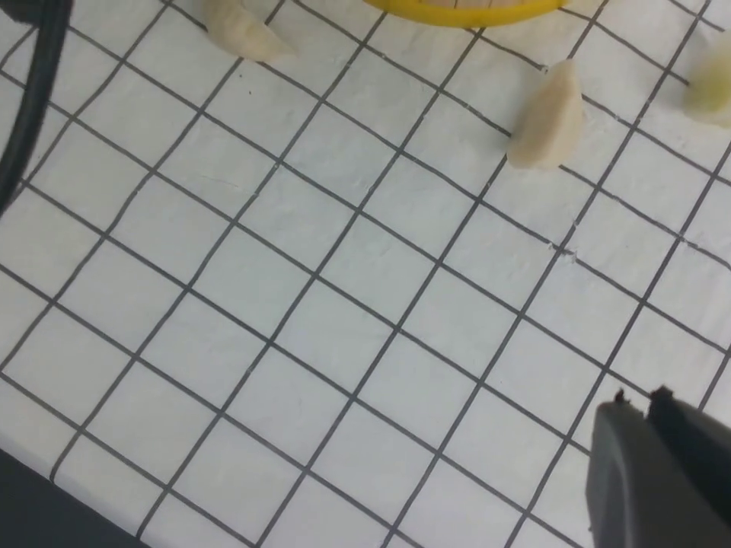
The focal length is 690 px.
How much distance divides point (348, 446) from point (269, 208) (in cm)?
12.3

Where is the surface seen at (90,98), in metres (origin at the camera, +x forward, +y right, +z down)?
(0.356, -0.139, -0.089)

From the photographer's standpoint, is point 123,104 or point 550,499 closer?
point 550,499

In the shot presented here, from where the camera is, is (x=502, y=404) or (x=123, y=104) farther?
(x=123, y=104)

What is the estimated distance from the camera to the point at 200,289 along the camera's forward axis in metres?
0.337

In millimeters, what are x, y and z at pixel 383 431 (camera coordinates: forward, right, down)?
(325, 8, 74)

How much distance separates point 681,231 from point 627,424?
0.942 feet

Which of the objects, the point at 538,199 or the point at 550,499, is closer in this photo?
the point at 550,499

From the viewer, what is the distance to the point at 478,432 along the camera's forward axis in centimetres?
32.7

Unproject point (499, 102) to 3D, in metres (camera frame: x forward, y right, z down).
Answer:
(0.366, 0.070, -0.091)

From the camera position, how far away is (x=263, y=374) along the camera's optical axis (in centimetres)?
32.8

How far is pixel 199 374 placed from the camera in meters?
0.327

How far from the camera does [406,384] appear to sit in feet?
1.084

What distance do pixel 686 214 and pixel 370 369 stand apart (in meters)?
0.182

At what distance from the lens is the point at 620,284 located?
1.137 feet

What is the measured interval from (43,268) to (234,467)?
0.134 meters

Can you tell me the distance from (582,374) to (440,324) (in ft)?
0.239

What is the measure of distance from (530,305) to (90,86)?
249mm

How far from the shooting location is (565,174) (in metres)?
0.358

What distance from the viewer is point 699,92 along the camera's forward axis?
35.9 centimetres

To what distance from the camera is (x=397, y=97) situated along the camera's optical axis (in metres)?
0.364
